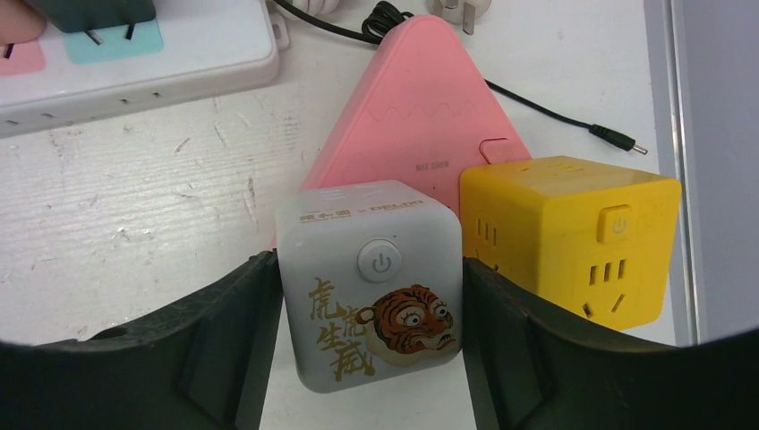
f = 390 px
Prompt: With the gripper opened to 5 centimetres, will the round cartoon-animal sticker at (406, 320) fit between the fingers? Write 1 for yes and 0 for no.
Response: 1

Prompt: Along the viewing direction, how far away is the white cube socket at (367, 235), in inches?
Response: 4.3

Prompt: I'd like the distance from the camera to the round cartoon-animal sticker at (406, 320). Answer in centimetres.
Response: 11.6

